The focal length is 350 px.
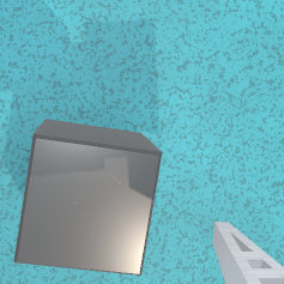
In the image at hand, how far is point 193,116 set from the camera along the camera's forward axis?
0.613ft

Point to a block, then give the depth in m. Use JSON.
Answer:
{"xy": [87, 198], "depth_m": 0.134}

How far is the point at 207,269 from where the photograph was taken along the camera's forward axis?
204 millimetres

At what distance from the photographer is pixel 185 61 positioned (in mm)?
181

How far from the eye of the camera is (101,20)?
16.9 centimetres

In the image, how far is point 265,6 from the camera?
0.183 metres
